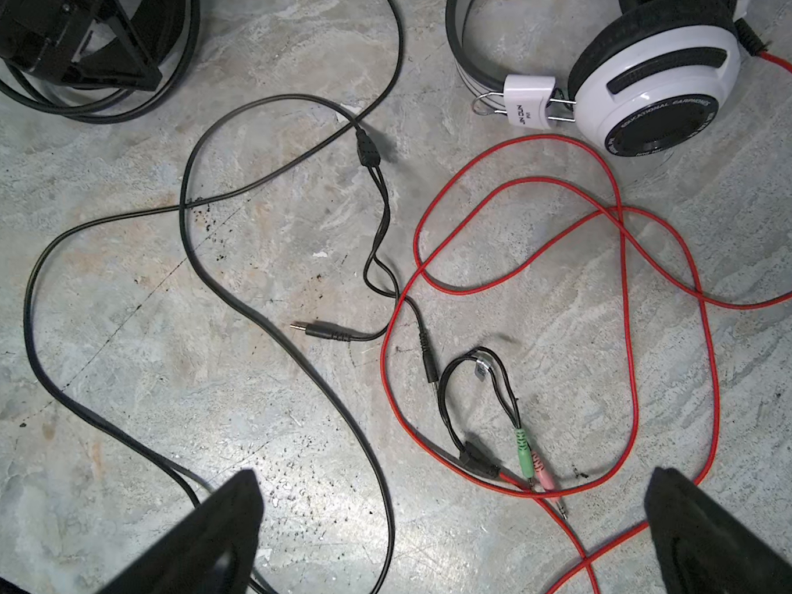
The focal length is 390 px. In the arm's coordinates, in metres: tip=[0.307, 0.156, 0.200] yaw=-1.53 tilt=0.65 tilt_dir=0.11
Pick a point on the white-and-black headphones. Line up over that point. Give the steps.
White-and-black headphones: at (653, 74)
Spot straight below the gripper: (463, 391)
Offset right in the picture ≈ 0.110 m
Offset up in the picture ≈ 0.173 m
Picture right, in the arm's axes = (cos(yaw), sin(yaw)) = (cos(-1.53), sin(-1.53)) = (0.041, -0.999)
Picture up, in the arm's axes = (-sin(yaw), cos(yaw)) = (0.999, 0.041)
Move = offset right · picture right + offset up · picture up = 0.110 · (0.041, -0.999) + 0.173 · (0.999, 0.041) = (0.177, -0.103) m
New position = tip + move = (0.307, 0.156) + (0.177, -0.103) = (0.484, 0.053) m
Length of the move = √(0.177² + (-0.103)²) = 0.205 m
Lined up already (within 0.02 m)? 0.205 ≥ 0.02, so no
